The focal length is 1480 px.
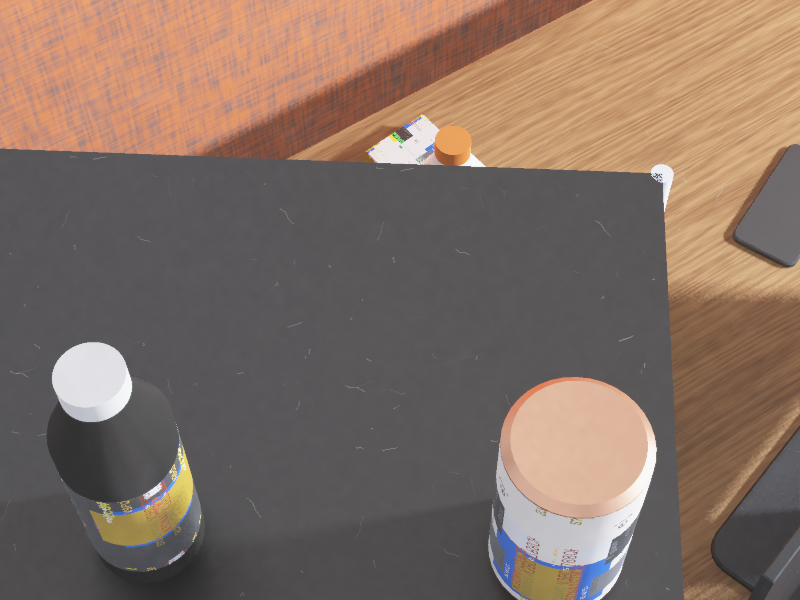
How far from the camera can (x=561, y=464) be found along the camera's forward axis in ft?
2.028

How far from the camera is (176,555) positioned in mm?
707

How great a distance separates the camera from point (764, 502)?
136.5 cm

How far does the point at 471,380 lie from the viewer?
0.778m

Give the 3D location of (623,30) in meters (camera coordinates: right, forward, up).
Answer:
(0.254, 1.680, 0.306)

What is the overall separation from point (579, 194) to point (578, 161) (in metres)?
0.754

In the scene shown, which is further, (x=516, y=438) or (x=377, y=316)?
(x=377, y=316)

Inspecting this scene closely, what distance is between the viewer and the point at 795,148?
1.580m

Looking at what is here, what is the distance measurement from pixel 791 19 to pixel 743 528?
640 mm

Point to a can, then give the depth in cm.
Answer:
(568, 489), 61.2 cm

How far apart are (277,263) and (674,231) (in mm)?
802

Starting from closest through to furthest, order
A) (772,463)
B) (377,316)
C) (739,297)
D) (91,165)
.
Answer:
(377,316), (91,165), (772,463), (739,297)

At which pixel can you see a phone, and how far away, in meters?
(775, 214), 1.536 meters

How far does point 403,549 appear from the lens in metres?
0.729

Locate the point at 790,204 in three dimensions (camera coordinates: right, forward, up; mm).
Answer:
(407, 1542, 100)

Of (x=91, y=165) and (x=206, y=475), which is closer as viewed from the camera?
(x=206, y=475)

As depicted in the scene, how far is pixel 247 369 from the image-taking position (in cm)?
78.2

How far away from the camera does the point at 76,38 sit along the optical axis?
153.7 centimetres

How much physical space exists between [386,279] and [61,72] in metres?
0.859
